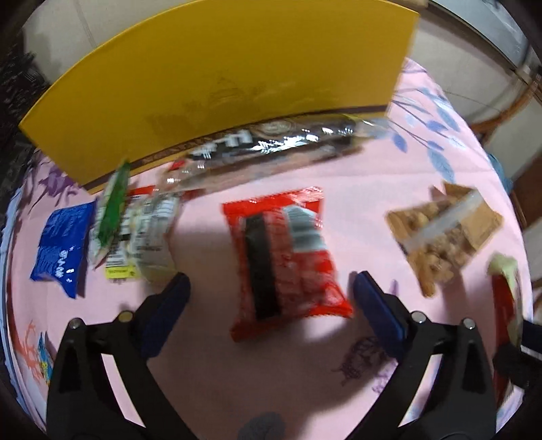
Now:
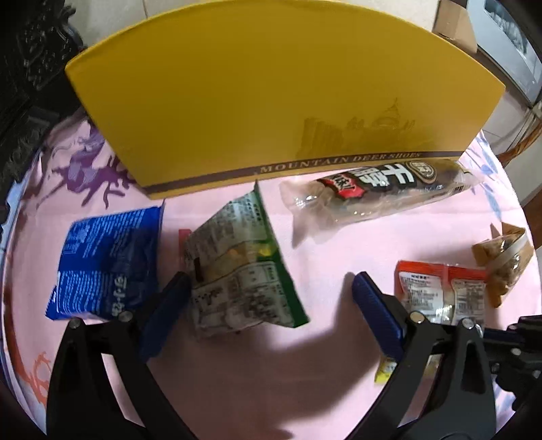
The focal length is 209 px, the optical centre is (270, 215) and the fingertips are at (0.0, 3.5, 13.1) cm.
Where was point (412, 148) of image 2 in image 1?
[287, 112]
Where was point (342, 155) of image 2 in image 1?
[201, 135]
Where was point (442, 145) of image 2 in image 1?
[343, 101]
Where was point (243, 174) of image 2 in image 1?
[134, 166]
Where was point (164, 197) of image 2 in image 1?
[96, 191]
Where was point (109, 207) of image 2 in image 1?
[69, 203]
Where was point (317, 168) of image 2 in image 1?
[187, 150]
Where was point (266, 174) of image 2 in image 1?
[151, 164]
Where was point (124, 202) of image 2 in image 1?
[76, 198]
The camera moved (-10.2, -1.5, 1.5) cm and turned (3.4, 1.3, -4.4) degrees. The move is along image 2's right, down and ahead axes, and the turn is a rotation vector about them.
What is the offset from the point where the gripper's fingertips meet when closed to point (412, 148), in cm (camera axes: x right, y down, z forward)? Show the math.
Match in image 1: (287, 112)
Lens distortion: too large to triangulate
Depth by eye ≈ 13.7 cm
Right of the camera ≈ 11.7 cm
Down from the camera ≈ -5.5 cm
From the fingertips = (right, down, depth) - fingertips = (11.7, -5.5, 13.7) - (0.0, 3.5, 13.1) = (11.7, -9.0, 0.6) cm
Between the fingers? no
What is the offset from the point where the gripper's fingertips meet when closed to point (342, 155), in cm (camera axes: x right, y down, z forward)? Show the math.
Match in image 1: (201, 135)
Lens distortion: too large to triangulate
Depth by eye ≈ 13.6 cm
Right of the camera ≈ 5.1 cm
Down from the camera ≈ -4.2 cm
From the fingertips = (right, down, depth) - fingertips = (5.1, -4.2, 13.6) - (0.0, 3.5, 13.1) = (5.1, -7.7, 0.5) cm
Between the fingers? no
